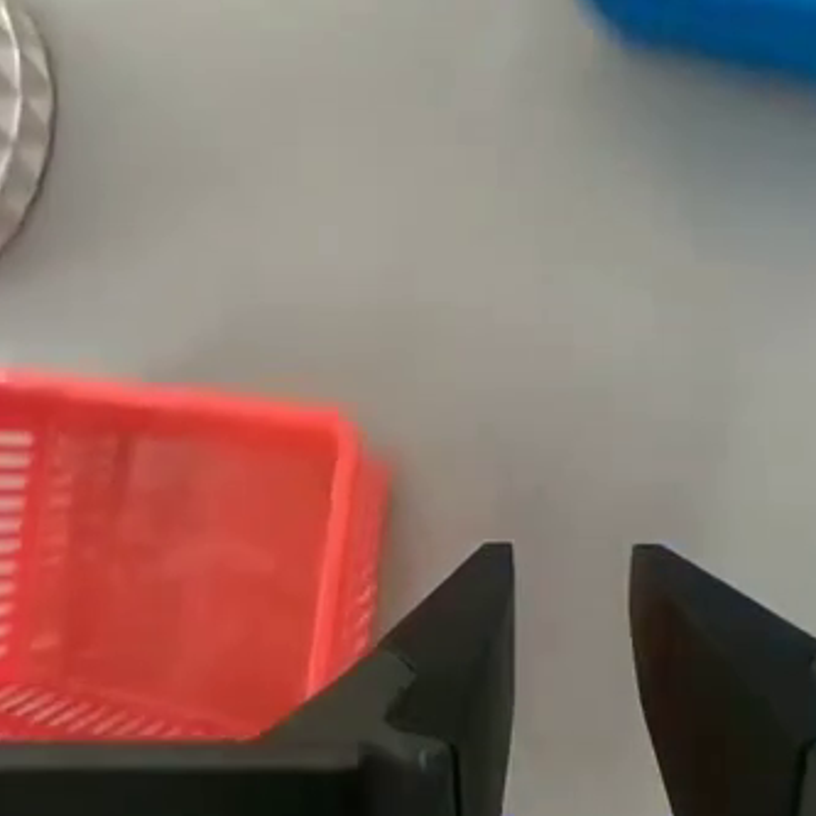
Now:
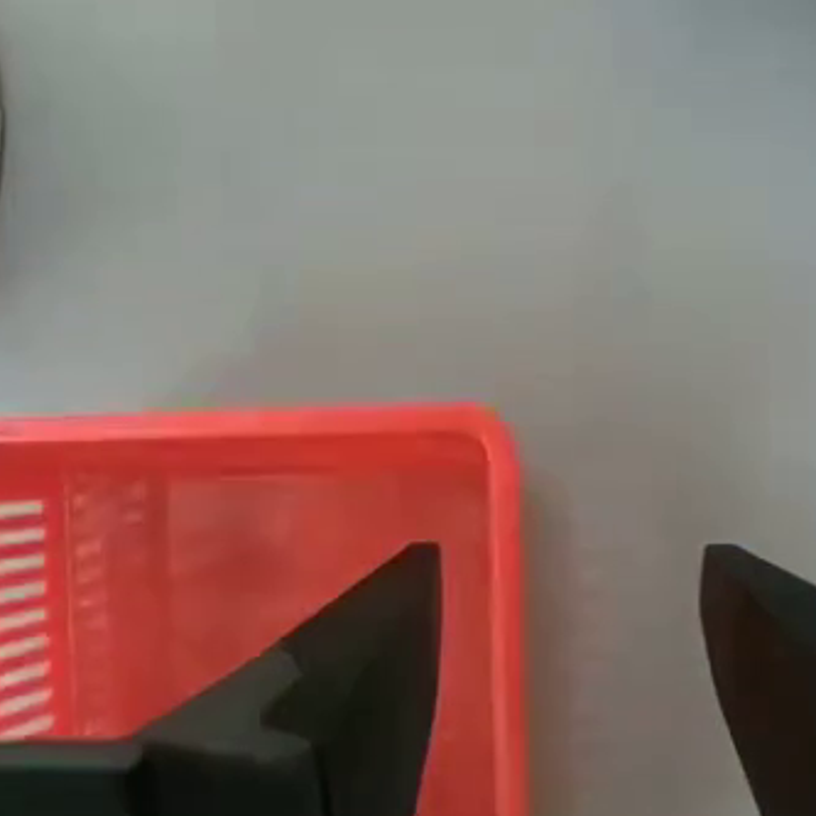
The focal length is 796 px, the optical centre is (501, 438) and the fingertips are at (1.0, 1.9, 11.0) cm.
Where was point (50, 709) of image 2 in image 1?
[9, 617]
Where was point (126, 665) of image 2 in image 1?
[71, 586]
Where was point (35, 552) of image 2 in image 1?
[18, 487]
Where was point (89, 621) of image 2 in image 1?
[54, 539]
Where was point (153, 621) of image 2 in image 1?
[94, 554]
